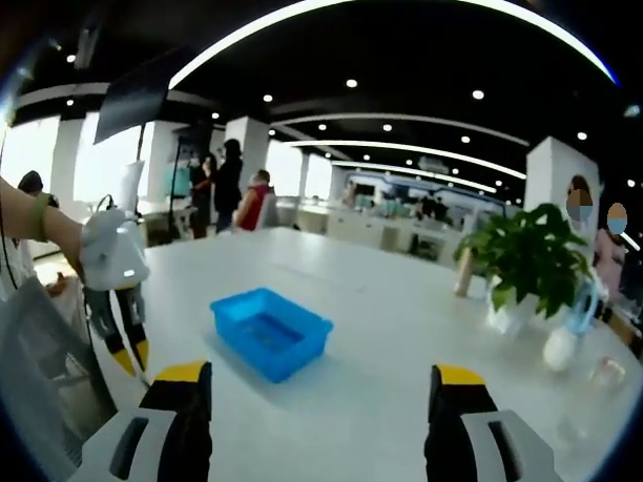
Question: Tell me the distance between the spot at (240, 377) and the spot at (130, 277). (in inches)
Answer: 7.4 inches

Question: Could you estimate how far the spot at (272, 112) is from the camera (inches)?
Answer: Maybe 147.1 inches.

Question: Is the spot at (192, 154) further away from the camera than the spot at (130, 277)? Return a boolean.
Answer: True

Question: In terms of distance from the camera, does the spot at (213, 350) exceed the spot at (257, 266)? Return a boolean.
Answer: False

Question: Please tell me whether the spot at (240, 377) or the spot at (203, 243) is farther from the camera.
Answer: The spot at (203, 243) is the more distant one.

Question: How far is the spot at (272, 112) located from the spot at (213, 350) (inches)?
Answer: 174.5 inches

